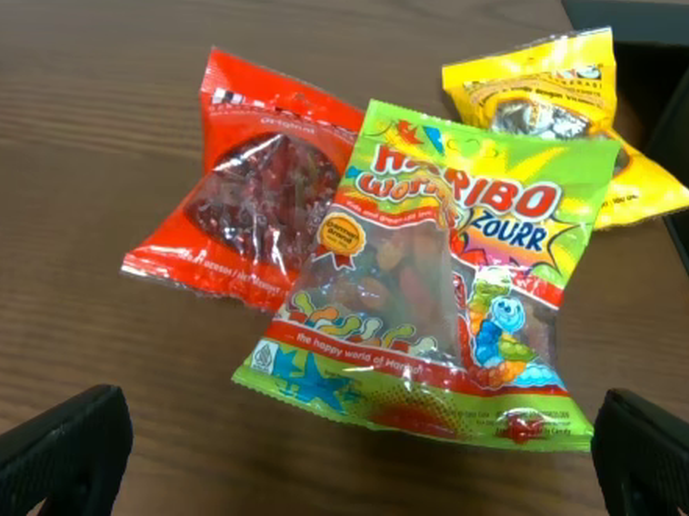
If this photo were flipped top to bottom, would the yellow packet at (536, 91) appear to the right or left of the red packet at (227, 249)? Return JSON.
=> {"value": "right"}
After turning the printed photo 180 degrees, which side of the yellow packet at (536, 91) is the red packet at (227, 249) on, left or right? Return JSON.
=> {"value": "right"}
